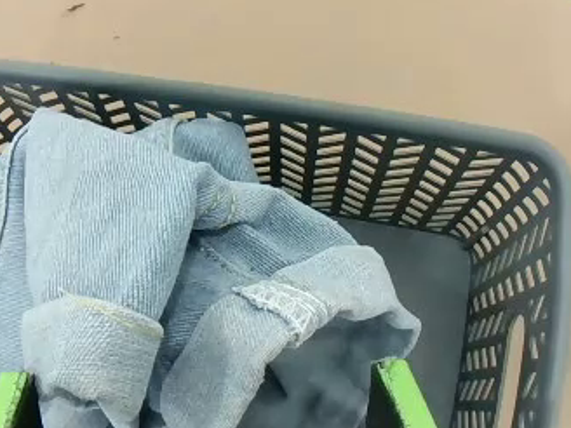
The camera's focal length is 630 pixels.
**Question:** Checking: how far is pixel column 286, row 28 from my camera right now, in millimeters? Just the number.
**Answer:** 424

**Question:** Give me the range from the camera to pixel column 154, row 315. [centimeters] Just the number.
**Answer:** 13.5

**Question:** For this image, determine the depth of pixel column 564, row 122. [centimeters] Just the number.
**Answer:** 40.4

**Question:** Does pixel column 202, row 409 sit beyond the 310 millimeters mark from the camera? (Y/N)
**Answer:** N

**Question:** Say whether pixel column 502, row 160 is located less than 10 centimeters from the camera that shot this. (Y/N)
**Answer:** N

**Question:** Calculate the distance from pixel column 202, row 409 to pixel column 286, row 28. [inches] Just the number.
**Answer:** 13.1

